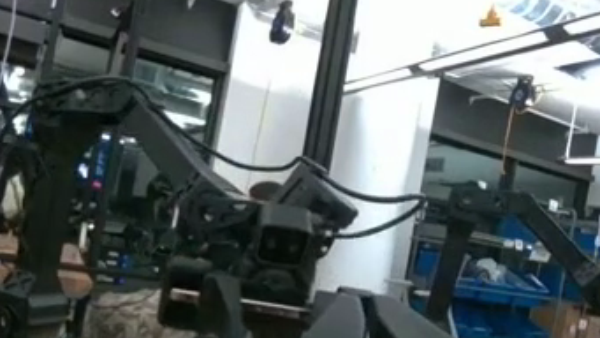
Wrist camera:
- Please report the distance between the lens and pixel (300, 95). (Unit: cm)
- About 488.8 centimeters.
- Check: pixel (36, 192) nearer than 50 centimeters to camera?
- no
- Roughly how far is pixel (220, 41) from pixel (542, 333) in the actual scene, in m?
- Close to 3.933 meters.
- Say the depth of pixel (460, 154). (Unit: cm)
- The camera is 514.4 centimeters from pixel (460, 154).
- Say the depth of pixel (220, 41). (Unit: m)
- I'd say 5.043 meters.
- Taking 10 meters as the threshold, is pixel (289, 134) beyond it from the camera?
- no
